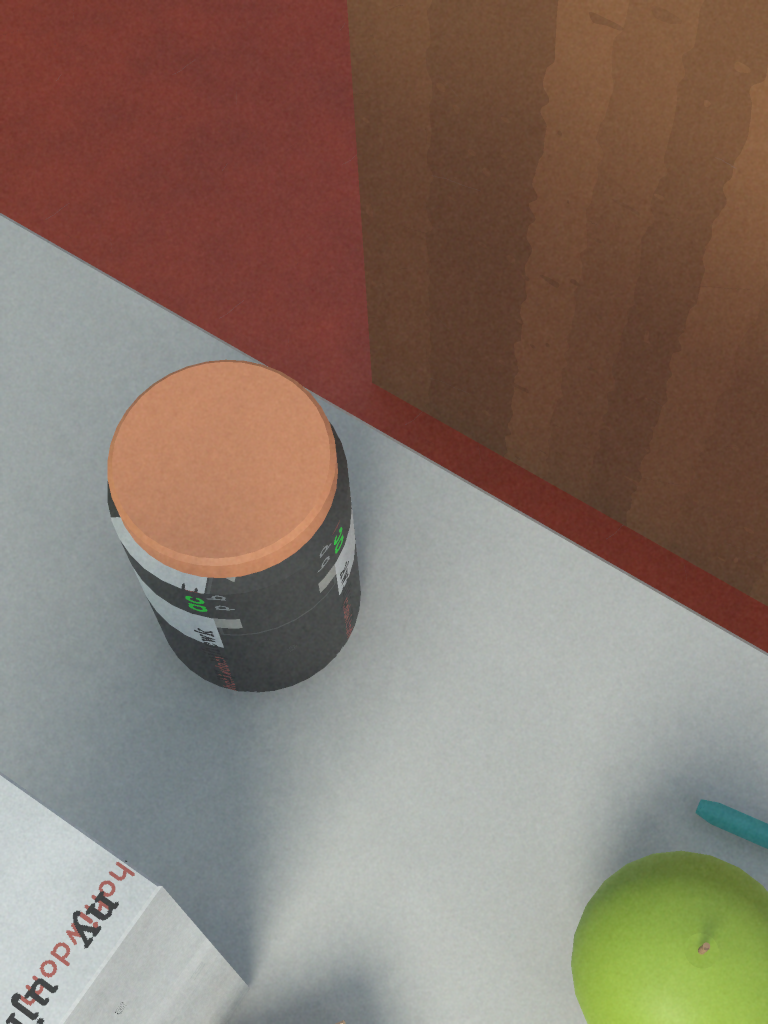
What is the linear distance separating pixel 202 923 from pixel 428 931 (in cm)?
8.9

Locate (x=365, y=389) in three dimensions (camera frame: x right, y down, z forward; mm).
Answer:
(-19, -126, 1562)

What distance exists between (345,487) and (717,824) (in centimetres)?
20.7

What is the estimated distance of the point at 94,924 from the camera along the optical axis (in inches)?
15.26

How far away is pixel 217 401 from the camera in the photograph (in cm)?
53.7

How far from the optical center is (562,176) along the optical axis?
3.558 ft

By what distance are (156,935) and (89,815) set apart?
0.213 meters

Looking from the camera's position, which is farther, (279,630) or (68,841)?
(279,630)

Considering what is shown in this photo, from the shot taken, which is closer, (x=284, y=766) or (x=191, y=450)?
(x=191, y=450)

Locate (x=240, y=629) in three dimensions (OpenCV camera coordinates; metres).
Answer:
(-0.053, 0.043, 0.562)

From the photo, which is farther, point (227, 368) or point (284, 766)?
point (284, 766)

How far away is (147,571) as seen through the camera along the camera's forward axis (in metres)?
0.534

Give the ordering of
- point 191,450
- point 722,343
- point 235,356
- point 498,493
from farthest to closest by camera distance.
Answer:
point 498,493, point 722,343, point 235,356, point 191,450

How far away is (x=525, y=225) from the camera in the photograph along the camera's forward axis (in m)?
1.163

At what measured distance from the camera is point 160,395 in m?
0.539

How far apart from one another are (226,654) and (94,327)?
20.2 centimetres

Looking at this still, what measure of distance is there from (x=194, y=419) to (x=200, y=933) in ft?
0.579

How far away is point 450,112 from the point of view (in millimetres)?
1100

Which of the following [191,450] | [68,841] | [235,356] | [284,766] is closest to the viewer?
[68,841]

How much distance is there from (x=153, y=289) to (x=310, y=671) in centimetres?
105.6

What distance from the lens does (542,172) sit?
1.094 meters

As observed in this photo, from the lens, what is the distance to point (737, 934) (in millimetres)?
522

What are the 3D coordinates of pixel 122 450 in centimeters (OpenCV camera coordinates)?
(-9.1, -2.1, 53.0)
